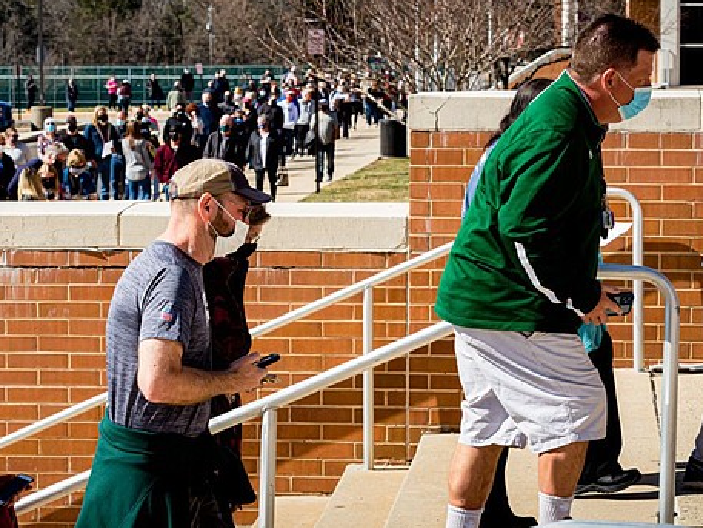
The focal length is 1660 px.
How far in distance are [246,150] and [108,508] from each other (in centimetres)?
2491

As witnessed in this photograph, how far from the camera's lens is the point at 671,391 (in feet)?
17.9

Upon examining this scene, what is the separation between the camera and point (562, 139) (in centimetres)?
470

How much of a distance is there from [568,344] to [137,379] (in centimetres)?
125

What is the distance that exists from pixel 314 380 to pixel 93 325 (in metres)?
3.37

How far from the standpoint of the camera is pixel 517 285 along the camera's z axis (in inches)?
188

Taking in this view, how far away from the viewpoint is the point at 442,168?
336 inches

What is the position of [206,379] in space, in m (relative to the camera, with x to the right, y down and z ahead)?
(-0.39, 0.31, 4.47)

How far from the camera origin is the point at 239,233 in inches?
313

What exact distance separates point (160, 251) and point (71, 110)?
62.8 m

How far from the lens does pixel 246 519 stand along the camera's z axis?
347 inches

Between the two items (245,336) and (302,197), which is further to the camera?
(302,197)

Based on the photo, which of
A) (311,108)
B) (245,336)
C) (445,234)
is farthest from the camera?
(311,108)

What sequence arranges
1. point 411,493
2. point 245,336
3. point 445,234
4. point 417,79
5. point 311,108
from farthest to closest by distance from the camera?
point 311,108 > point 417,79 > point 445,234 > point 411,493 > point 245,336

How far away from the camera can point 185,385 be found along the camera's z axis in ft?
14.5

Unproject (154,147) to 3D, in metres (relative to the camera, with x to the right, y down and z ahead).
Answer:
(-3.55, -2.11, 29.92)

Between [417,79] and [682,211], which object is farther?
[417,79]

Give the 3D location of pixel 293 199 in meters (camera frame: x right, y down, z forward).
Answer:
(-1.03, -1.14, 29.39)

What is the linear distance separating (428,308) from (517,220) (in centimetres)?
382

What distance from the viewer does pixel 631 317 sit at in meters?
8.62

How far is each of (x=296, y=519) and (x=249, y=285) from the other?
1214 mm

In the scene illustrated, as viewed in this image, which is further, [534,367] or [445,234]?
[445,234]

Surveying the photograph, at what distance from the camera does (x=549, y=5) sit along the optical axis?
30.5 meters
